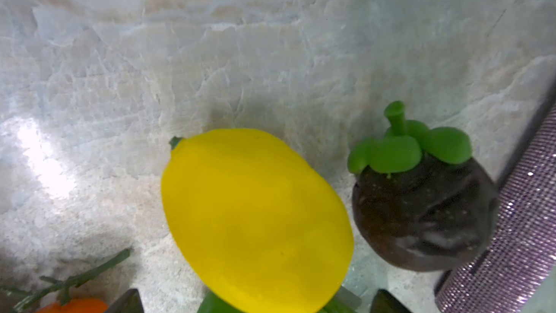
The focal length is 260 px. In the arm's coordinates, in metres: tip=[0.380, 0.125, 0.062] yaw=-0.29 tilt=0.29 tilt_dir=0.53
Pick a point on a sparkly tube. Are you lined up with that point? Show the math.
Sparkly tube: at (485, 286)
Spot straight below the gripper: (234, 225)
Error right in the picture ≈ 0.156 m
Error up in the picture ≈ -0.044 m
Picture right, in the arm's axes = (cos(yaw), sin(yaw)) = (cos(-0.29), sin(-0.29)) = (0.958, -0.286)
Picture up, in the arm's axes = (-sin(yaw), cos(yaw)) = (0.286, 0.958)
Move = error right × picture right + error up × picture up = 0.156 × (0.958, -0.286) + (-0.044) × (0.286, 0.958) = (0.137, -0.087) m
New position = tip + move = (0.380, 0.125) + (0.137, -0.087) = (0.517, 0.038) m
Length of the move = √(0.137² + (-0.087)²) = 0.162 m
Lined up (within 0.02 m)? 0.162 ≥ 0.02, so no
